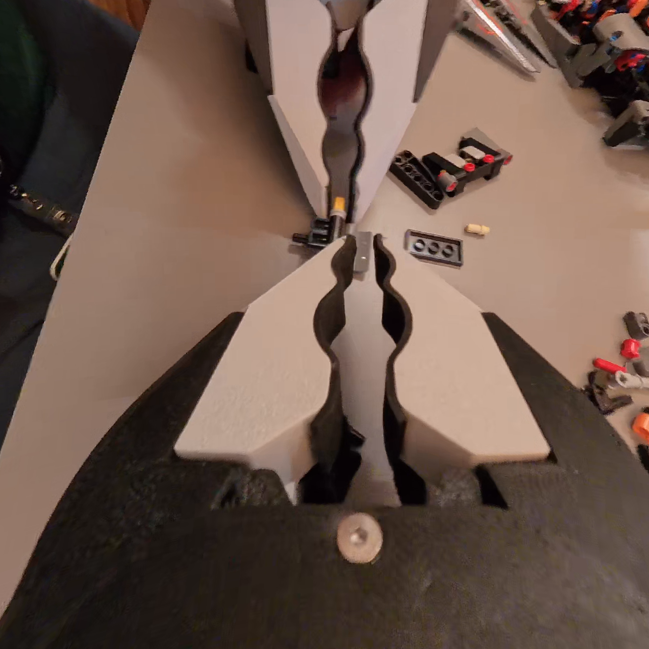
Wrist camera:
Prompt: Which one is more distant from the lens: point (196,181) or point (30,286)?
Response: point (30,286)

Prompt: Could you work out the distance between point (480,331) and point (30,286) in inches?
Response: 10.6

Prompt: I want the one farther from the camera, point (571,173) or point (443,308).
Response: point (571,173)

